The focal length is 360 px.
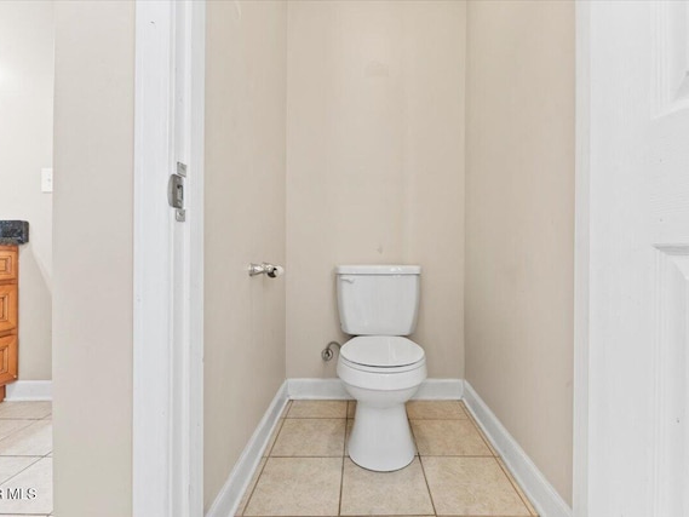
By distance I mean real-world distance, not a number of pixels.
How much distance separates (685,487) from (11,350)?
8.61 ft

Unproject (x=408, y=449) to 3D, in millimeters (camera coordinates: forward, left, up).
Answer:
(1338, -241, -712)

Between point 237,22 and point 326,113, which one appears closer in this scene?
point 237,22

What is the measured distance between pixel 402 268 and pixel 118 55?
4.57ft

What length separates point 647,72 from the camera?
54 centimetres

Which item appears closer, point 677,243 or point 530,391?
point 677,243

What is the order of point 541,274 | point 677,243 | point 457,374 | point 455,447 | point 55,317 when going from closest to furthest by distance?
point 677,243 → point 55,317 → point 541,274 → point 455,447 → point 457,374

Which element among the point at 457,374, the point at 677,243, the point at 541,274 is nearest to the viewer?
the point at 677,243

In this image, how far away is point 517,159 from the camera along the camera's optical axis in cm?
127

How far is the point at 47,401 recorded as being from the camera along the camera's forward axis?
1.96 metres

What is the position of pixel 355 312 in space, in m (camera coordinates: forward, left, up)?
(1.81, -0.06, -0.27)

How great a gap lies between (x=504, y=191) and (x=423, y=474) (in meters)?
1.09

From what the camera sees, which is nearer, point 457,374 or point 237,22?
point 237,22

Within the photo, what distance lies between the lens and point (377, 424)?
4.39ft

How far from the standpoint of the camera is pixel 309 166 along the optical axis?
1.98 m

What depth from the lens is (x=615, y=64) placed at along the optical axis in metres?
0.59

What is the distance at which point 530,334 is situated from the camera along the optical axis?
1.16m

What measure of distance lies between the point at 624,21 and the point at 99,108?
0.91 m

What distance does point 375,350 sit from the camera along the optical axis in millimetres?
1433

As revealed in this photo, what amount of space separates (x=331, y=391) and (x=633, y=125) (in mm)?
1750

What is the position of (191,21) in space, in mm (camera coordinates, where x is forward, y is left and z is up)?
(680, 280, 437)

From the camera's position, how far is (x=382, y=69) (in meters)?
1.95

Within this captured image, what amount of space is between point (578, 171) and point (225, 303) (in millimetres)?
975
